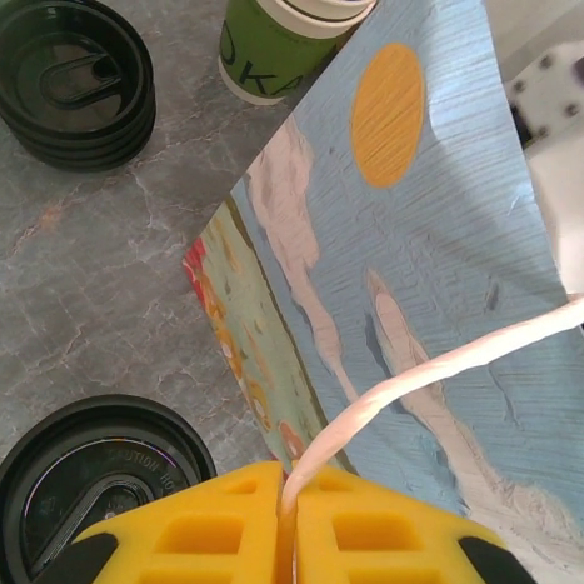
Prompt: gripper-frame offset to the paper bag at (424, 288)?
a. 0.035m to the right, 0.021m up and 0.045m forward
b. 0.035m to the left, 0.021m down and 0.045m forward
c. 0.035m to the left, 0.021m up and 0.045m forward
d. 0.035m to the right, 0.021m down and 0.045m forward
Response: a. 0.035m to the right, 0.021m up and 0.045m forward

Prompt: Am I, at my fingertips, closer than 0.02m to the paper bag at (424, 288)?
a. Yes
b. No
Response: b. No

